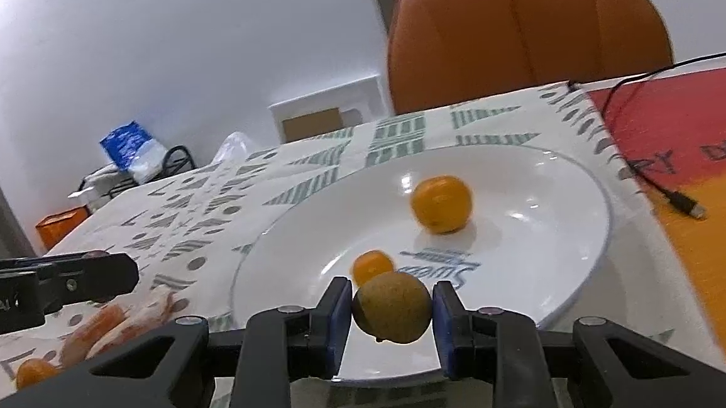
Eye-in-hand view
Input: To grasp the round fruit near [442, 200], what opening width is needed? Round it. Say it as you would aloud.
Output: four centimetres
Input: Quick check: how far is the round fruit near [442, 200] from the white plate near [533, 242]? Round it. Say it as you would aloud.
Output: six centimetres
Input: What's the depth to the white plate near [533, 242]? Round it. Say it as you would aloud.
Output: twenty-five centimetres
